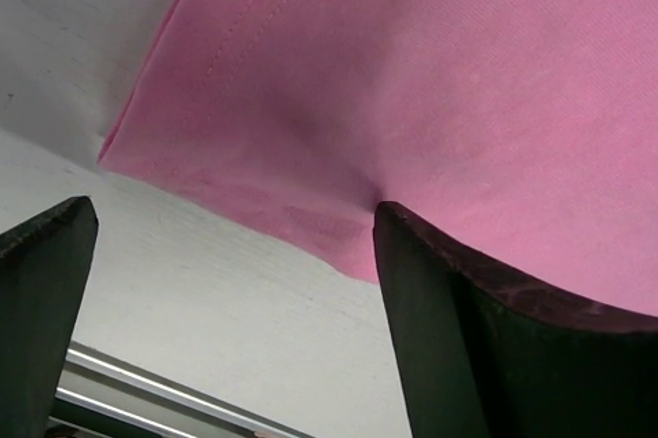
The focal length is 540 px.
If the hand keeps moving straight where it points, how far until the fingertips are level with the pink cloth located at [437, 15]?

Around 0.019m forward.

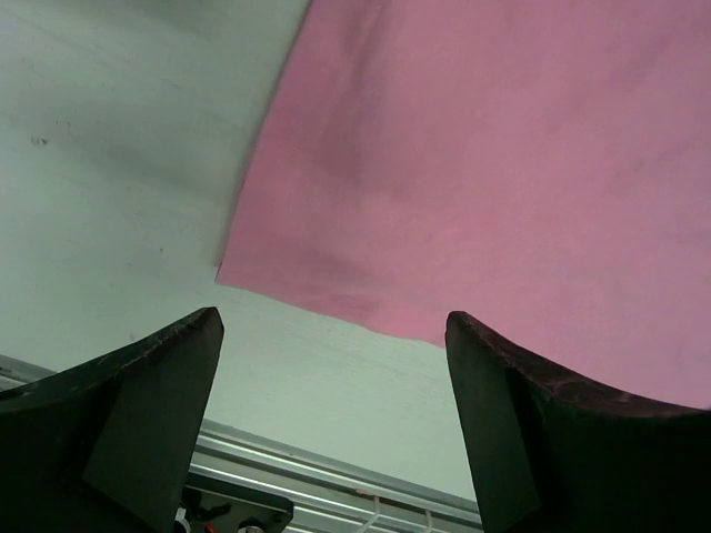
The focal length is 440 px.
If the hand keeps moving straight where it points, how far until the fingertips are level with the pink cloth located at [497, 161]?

Around 0.070m forward.

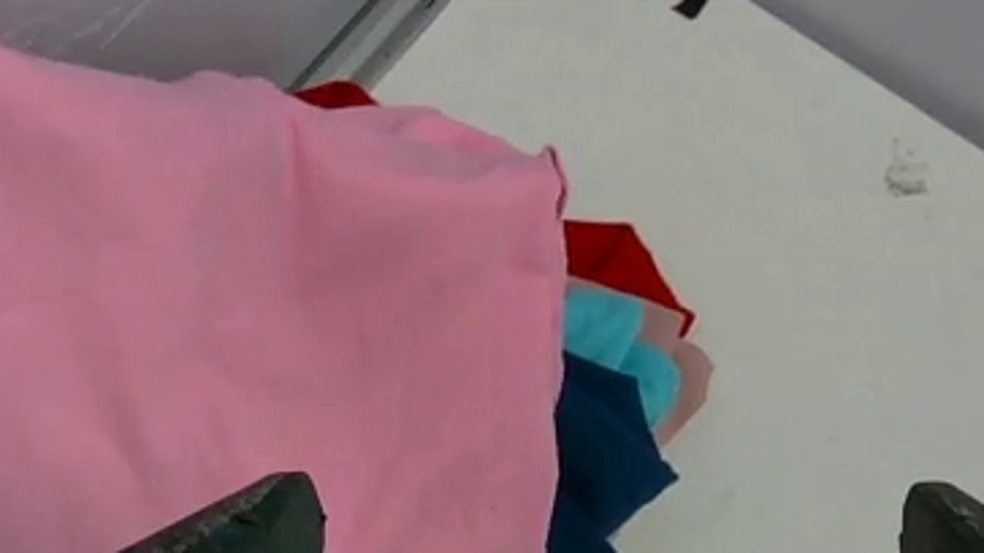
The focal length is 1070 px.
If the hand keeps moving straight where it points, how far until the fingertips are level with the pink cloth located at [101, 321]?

Around 0.112m forward.

